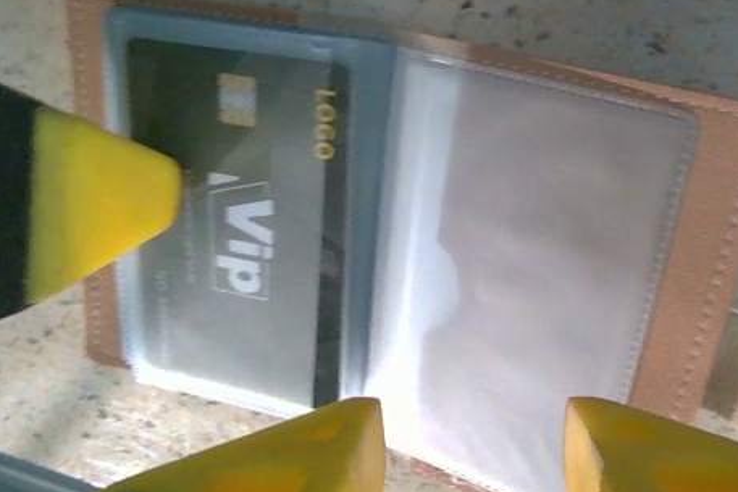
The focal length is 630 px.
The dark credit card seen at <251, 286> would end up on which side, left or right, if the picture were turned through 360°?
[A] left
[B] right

[A] left

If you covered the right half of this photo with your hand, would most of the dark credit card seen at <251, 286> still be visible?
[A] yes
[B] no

[A] yes

